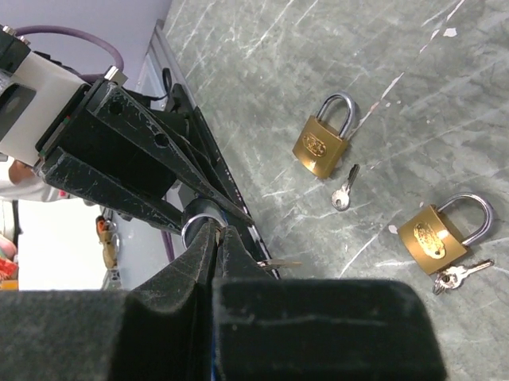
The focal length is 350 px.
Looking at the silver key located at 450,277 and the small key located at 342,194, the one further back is the small key.
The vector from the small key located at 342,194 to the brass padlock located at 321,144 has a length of 4.7 cm.
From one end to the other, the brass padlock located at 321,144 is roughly 7.1 cm.
